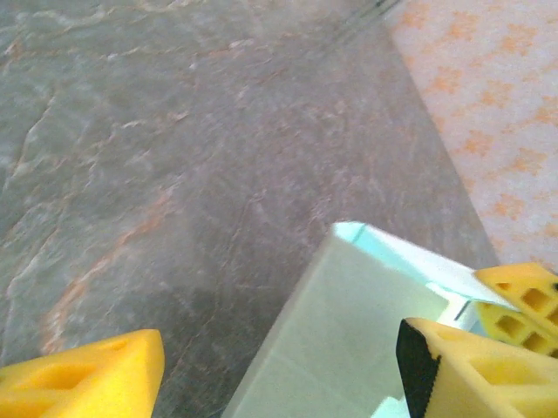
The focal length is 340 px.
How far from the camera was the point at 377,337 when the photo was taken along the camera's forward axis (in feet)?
0.36

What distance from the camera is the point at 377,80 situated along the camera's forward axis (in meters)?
0.46

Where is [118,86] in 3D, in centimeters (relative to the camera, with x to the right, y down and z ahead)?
(-7.8, -6.2, 17.0)

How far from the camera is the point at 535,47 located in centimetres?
58.5

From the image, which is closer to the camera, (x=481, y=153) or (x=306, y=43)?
(x=306, y=43)

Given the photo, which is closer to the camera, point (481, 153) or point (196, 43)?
point (196, 43)

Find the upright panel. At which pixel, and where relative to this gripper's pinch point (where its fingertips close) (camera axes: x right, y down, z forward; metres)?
(366, 322), offset (0.029, 0.002, 0.018)

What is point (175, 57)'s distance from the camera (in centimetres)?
20.5

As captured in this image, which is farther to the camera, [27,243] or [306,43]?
[306,43]

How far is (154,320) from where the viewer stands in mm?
144

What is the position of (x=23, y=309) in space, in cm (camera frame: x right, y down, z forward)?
(-8.5, 3.4, 11.5)

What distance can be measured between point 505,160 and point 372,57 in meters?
0.37

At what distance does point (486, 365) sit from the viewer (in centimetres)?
7.0

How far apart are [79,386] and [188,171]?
13.3 cm

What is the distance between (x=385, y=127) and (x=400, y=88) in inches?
6.04

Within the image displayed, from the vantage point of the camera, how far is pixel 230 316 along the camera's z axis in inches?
6.78

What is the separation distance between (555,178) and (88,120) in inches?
29.81

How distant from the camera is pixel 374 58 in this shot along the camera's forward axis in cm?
49.2
